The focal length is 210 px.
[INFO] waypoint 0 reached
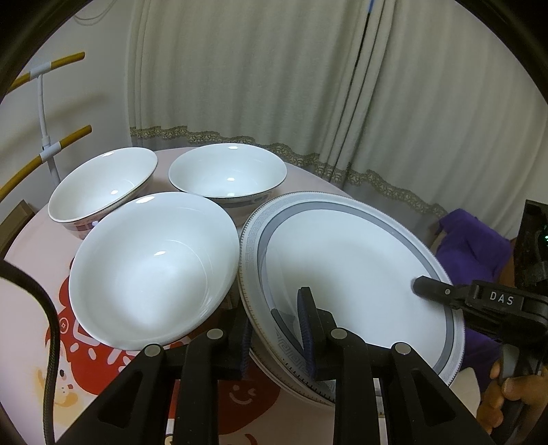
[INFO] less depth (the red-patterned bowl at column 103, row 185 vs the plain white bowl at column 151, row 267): The plain white bowl.
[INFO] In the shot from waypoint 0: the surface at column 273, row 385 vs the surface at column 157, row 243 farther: The surface at column 157, row 243.
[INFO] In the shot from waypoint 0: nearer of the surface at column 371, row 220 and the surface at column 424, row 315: The surface at column 424, row 315.
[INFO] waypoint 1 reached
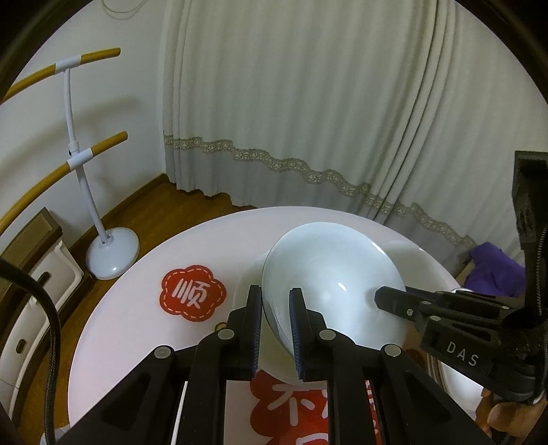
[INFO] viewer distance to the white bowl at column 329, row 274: 18.0 cm.
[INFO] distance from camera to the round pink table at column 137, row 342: 20.1 cm.
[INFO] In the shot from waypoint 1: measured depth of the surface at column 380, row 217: 104.5 cm.
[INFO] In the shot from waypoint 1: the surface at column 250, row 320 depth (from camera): 9.2 cm.
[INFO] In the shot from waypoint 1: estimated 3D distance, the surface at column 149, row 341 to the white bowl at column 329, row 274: 21.5 cm.
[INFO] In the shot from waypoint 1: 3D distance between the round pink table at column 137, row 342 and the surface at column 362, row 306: 24.8 cm.
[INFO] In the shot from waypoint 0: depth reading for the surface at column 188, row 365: 6.2 cm.
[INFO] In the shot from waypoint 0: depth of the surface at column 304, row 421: 13.2 cm.
